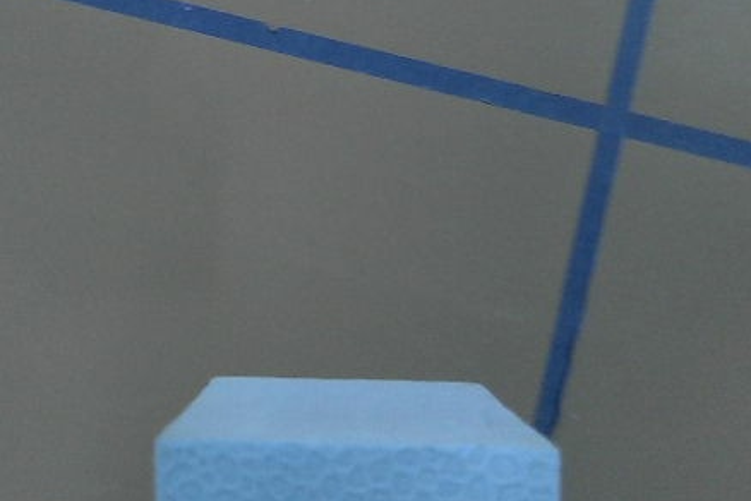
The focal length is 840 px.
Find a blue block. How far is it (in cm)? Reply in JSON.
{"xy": [297, 484], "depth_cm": 13.3}
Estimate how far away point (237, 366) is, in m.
0.32
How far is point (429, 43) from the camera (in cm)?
33.8
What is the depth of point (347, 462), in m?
0.13
